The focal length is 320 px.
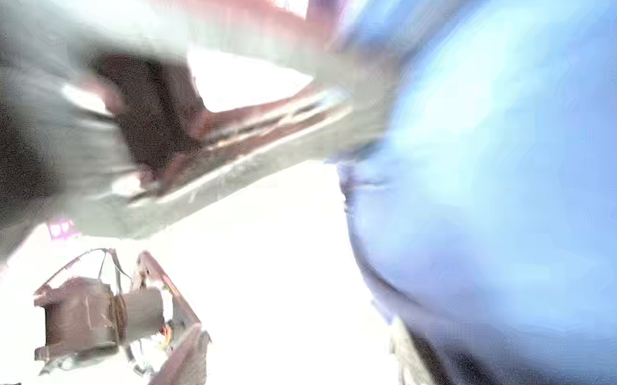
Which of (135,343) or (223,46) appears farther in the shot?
(135,343)

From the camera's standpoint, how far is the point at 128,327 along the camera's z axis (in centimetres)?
39.6

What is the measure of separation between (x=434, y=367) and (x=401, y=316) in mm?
17

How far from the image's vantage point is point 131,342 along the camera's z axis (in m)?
0.39

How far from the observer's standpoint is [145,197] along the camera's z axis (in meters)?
0.08

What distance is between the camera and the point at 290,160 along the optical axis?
0.08 m

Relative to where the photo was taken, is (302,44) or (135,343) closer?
(302,44)

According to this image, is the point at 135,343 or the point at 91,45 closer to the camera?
the point at 91,45

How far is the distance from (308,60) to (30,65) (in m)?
0.05

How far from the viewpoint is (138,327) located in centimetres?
40.1

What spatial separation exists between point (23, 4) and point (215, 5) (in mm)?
30

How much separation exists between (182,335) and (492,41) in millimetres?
461

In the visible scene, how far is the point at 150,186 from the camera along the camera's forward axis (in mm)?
81

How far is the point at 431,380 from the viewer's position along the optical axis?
7.5cm

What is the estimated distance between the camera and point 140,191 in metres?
0.08

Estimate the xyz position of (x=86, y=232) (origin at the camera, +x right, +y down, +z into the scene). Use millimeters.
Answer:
(-58, 9, 83)

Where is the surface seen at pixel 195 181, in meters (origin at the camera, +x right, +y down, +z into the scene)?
(-0.029, -0.003, 0.080)

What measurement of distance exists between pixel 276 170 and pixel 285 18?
35mm

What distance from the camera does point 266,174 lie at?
3.23 inches

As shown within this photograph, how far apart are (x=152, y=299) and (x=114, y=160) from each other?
1.349ft

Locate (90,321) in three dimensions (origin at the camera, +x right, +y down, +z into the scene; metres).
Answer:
(-0.235, 0.128, 0.350)
